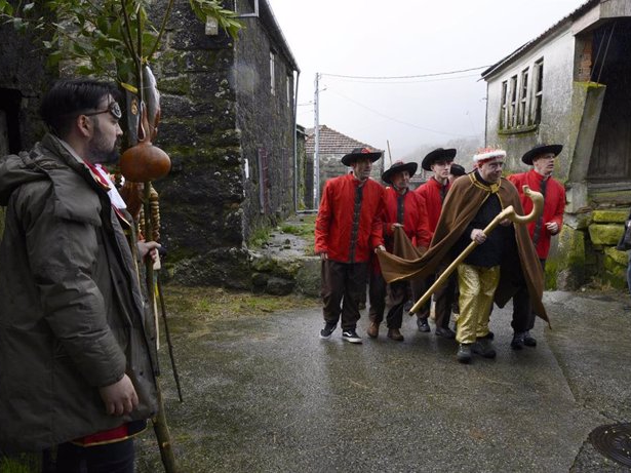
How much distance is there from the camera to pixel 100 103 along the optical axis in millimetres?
2017

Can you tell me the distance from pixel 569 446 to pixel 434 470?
3.22 ft

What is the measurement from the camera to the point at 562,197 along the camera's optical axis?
5.81 m

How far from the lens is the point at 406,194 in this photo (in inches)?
238

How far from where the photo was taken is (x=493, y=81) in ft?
55.4

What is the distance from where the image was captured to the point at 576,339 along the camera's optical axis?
19.4 feet

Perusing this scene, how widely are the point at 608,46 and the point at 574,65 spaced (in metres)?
1.10

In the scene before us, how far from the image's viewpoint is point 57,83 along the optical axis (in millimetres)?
1999

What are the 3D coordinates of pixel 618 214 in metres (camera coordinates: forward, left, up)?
(8.60, -4.86, 0.35)

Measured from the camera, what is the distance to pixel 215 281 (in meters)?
7.49

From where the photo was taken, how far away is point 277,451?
10.9 ft

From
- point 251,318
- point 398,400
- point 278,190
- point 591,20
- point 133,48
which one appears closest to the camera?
point 133,48

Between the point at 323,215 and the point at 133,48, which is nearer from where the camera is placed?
the point at 133,48

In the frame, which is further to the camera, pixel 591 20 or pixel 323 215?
pixel 591 20

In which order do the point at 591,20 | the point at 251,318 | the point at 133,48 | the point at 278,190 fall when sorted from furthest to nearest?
the point at 278,190, the point at 591,20, the point at 251,318, the point at 133,48

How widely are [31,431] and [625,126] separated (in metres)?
11.0

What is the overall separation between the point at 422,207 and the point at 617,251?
13.4 feet

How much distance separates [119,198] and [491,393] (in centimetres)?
334

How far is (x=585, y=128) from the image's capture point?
8.86 metres

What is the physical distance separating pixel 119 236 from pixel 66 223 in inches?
9.6

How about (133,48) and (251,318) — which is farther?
(251,318)

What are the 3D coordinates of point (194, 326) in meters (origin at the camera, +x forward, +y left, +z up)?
(6.12, 1.39, -1.03)

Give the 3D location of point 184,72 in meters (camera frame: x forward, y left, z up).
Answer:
(7.23, 1.78, 2.22)
